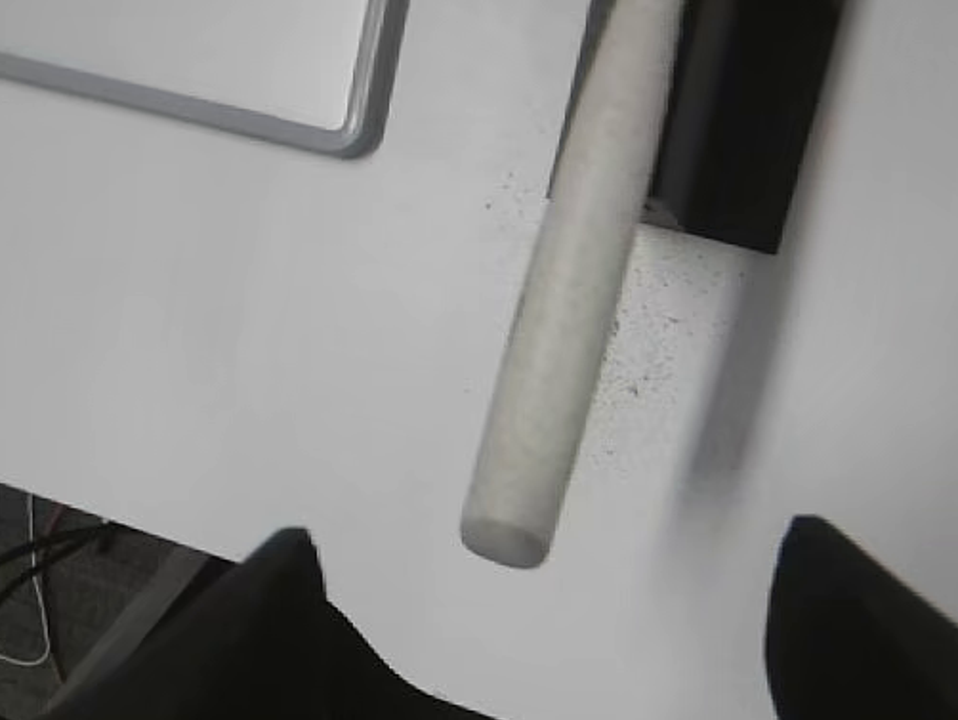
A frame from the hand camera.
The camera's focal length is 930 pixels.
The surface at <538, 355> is 14.6 centimetres above the table.
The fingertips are 20.0 centimetres off the table.
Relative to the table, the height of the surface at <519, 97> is 0.0 centimetres.
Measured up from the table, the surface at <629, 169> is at 13.7 centimetres.
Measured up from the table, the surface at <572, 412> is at 14.3 centimetres.
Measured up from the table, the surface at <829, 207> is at 0.0 centimetres.
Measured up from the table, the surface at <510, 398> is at 14.6 centimetres.
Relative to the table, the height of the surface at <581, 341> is 14.3 centimetres.
